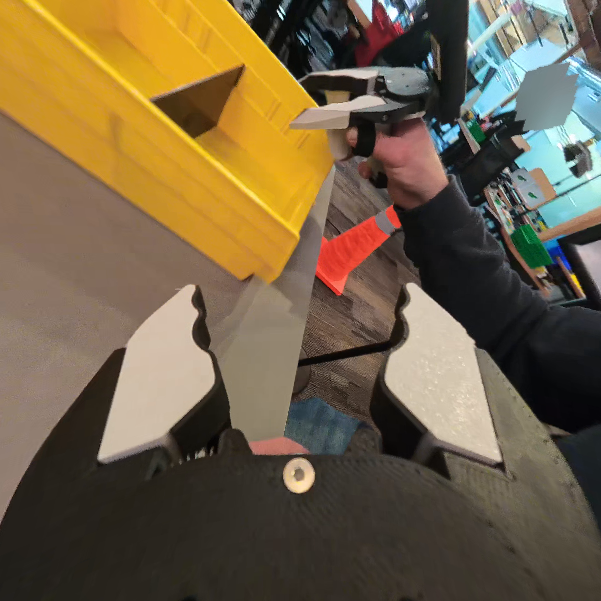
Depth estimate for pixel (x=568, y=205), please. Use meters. 4.430 m
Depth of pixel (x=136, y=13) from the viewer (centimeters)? 26.2 cm
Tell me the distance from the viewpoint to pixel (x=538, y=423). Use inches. 2.4 in
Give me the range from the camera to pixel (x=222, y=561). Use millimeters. 39 mm
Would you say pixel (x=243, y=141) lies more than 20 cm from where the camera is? yes
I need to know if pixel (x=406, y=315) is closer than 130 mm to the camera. yes
